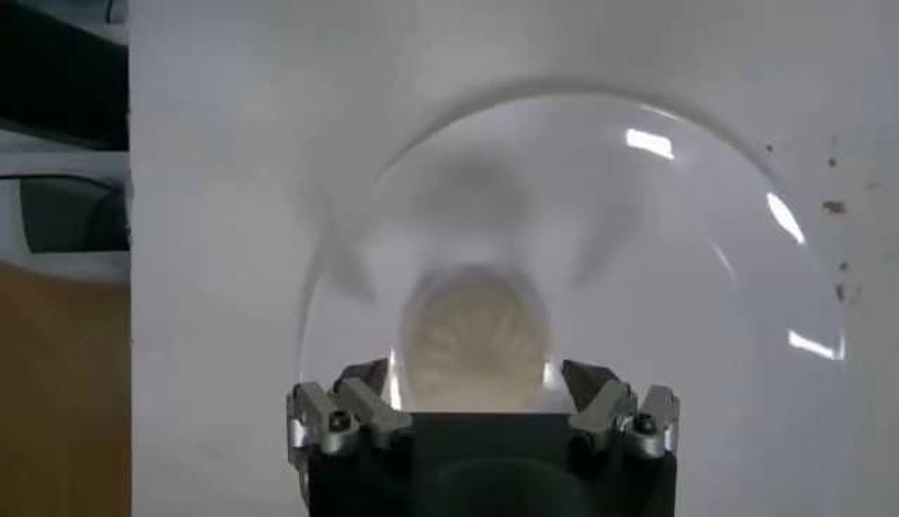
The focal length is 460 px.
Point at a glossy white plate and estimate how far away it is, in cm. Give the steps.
Location: (582, 193)
Edges: (369, 203), (843, 375)
Size in the image = √((843 − 369)² + (375 − 203)²) = 504 px
Real size ≈ 31.2 cm
Depth = focal length × real size ÷ size in the image = 460 × 31.2 ÷ 504 = 28.5 cm
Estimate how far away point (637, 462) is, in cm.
14.2
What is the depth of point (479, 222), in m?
0.277
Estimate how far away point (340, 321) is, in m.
0.265
